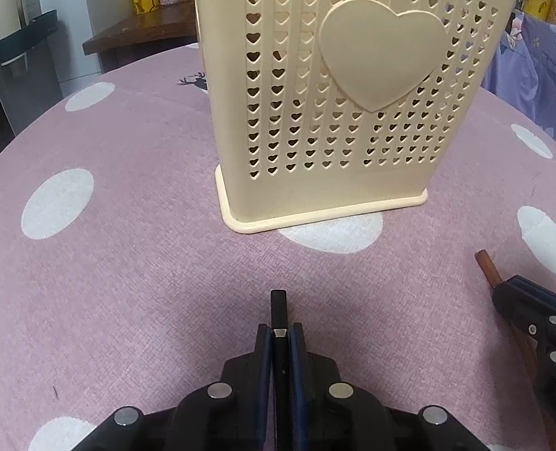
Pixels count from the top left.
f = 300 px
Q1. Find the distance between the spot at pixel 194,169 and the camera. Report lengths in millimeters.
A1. 199 mm.

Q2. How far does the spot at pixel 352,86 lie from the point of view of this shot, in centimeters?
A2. 10.8 cm.

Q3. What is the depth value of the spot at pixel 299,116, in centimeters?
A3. 11.9 cm.

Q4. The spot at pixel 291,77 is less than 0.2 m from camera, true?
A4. Yes.

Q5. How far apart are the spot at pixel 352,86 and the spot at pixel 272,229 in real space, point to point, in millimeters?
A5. 87 mm.

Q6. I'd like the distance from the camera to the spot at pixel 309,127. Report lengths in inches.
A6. 4.8 in.

